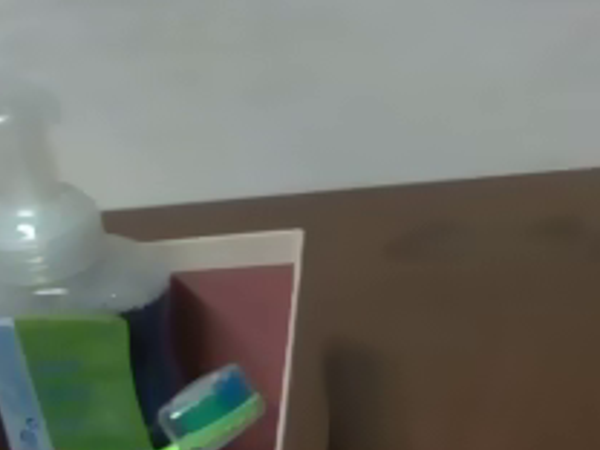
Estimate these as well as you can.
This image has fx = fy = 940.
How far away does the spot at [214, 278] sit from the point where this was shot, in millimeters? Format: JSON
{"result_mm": 368}
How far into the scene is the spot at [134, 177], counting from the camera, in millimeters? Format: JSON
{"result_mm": 635}
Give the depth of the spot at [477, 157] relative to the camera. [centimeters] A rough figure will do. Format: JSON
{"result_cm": 61}
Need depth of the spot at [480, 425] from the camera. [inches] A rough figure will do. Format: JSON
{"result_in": 15}
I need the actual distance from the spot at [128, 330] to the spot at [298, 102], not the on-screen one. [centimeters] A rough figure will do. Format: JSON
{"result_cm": 31}
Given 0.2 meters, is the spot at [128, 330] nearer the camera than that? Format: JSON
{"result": false}
